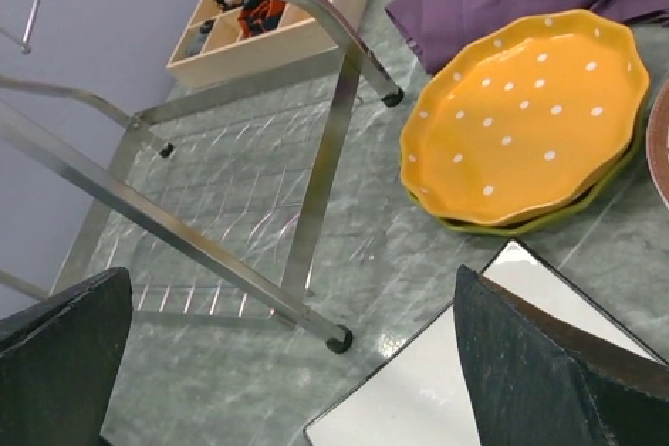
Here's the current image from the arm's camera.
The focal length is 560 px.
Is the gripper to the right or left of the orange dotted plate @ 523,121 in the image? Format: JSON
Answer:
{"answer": "left"}
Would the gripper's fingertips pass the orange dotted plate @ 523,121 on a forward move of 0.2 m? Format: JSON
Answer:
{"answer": false}
